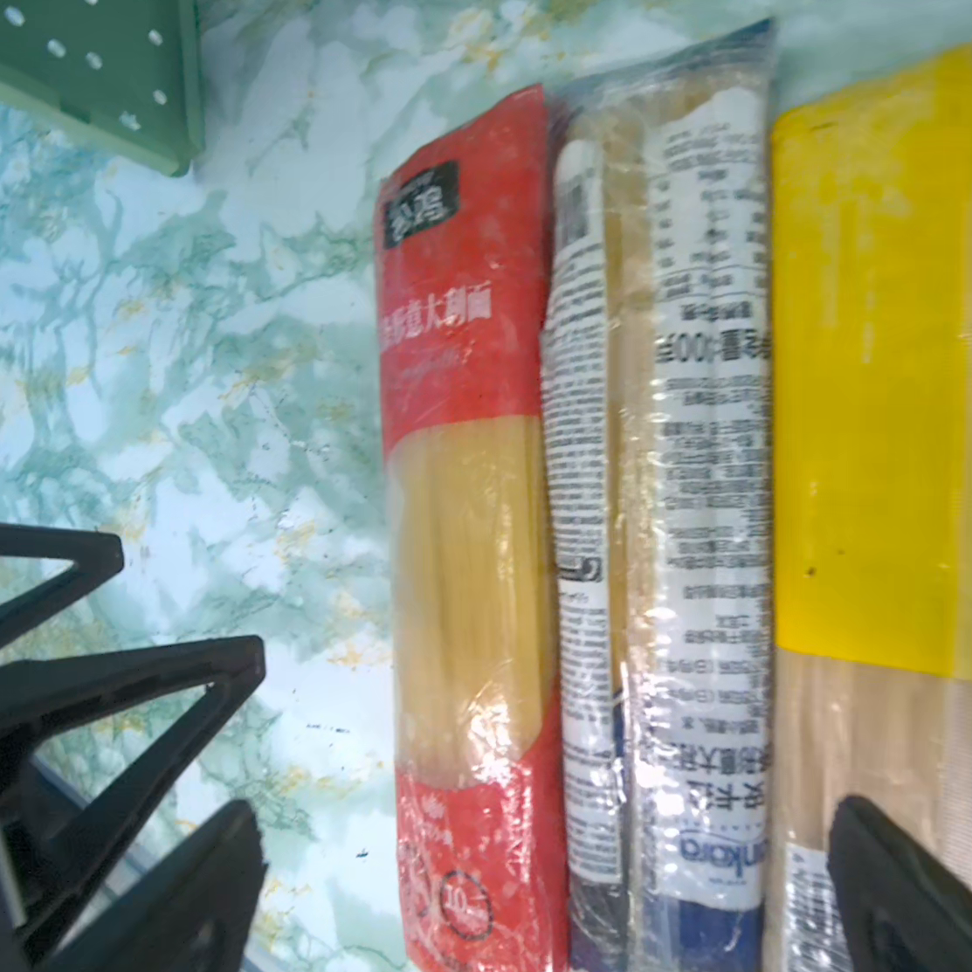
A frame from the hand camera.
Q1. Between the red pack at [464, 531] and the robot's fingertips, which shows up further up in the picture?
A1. In the picture, the red pack at [464, 531] appears further up.

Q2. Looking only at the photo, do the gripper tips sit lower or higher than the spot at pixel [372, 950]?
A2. The gripper tips are higher in the photo.

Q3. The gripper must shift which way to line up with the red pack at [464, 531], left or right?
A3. Left, I think.

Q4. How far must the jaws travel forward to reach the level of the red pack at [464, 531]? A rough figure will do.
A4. 0.10 m more.

